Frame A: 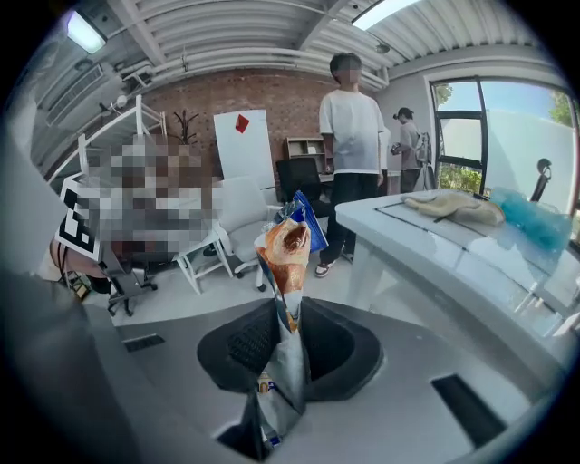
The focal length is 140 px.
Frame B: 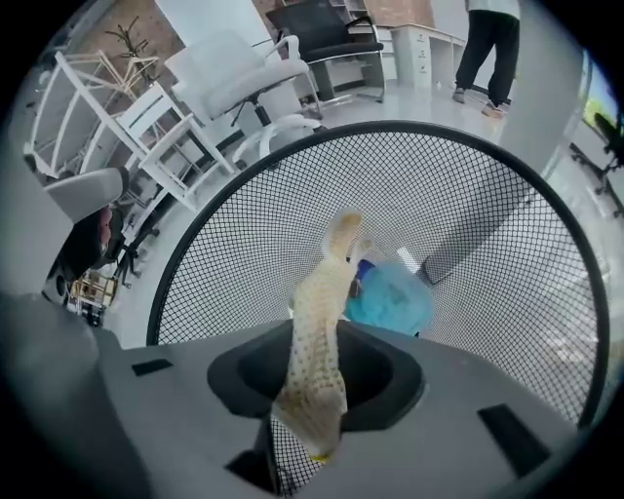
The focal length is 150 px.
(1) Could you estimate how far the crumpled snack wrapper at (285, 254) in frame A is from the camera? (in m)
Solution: The crumpled snack wrapper at (285, 254) in frame A sits about 0.080 m away.
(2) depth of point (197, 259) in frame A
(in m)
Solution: I'd say 1.572 m.
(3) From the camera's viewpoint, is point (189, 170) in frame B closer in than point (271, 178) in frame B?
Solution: No.
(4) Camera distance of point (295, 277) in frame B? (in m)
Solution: It's about 0.355 m away.
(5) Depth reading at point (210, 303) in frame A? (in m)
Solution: About 0.968 m from the camera.
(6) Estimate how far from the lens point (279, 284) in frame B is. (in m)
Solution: It's roughly 0.362 m from the lens.
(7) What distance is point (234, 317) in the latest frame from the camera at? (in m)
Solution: I'd estimate 0.362 m.
